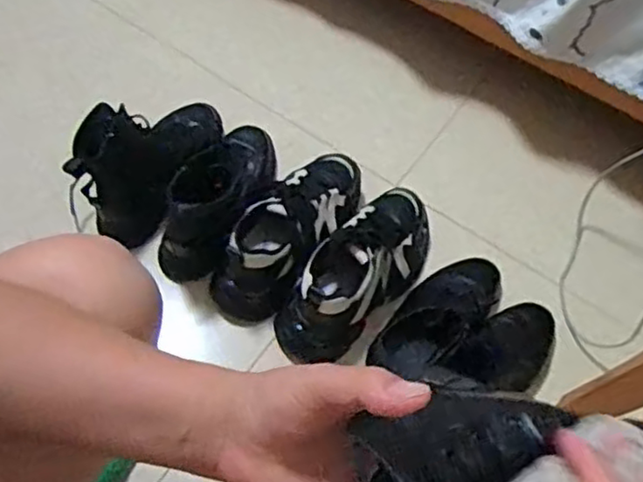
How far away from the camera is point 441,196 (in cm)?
99.2

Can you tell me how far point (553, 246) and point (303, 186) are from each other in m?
0.366

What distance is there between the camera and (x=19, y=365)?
350mm

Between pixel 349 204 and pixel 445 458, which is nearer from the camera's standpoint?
pixel 445 458

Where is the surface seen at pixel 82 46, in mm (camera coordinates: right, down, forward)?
(-402, -328, 1130)

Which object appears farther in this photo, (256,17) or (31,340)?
(256,17)

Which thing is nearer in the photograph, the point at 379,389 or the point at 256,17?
the point at 379,389

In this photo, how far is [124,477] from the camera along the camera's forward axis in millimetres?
766

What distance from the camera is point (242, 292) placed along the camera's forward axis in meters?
0.869

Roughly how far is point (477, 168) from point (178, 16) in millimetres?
604

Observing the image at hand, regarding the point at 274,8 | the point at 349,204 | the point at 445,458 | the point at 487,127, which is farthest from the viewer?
the point at 274,8

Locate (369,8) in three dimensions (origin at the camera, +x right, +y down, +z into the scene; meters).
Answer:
(0.079, -0.390, 1.150)

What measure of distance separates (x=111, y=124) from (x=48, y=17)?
46.6 cm

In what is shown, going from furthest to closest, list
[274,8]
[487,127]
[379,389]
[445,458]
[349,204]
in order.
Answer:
[274,8], [487,127], [349,204], [445,458], [379,389]

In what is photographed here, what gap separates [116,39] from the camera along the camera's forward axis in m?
1.118

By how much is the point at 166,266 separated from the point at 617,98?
63.4cm

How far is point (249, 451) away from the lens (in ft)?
1.107

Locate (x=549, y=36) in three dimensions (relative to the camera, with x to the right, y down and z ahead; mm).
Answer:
(295, -265, 900)

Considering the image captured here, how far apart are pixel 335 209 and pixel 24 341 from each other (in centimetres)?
58.7

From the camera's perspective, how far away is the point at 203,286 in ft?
2.974

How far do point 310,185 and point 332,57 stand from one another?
1.304 ft

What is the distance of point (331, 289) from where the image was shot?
2.776ft

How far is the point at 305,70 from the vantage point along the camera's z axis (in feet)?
3.882
